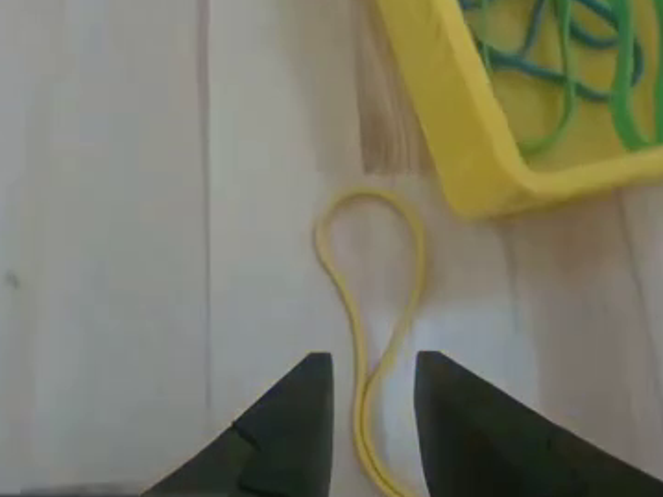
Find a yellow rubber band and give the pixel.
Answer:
[375, 335]

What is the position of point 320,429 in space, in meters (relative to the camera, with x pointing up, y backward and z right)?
(-0.023, -0.076, -0.001)

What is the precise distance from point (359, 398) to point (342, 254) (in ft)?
0.129

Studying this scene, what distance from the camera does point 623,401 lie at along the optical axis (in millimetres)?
163

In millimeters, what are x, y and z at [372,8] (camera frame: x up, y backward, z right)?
(76, -194, 13)

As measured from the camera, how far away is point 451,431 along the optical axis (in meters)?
0.085

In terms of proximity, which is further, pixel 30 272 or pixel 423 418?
pixel 30 272

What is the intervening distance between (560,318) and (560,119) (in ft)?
0.201

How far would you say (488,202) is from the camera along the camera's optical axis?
0.141 m

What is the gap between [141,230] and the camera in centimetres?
16.1

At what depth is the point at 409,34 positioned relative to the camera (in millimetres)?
158

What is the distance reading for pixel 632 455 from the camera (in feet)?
0.521

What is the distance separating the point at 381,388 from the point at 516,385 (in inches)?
1.45

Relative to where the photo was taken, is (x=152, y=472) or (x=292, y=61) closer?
(x=152, y=472)

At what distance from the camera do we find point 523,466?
6.5 cm

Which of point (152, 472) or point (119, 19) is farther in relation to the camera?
point (119, 19)

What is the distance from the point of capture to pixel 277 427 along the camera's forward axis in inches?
2.89

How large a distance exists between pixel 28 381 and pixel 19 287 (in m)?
0.024
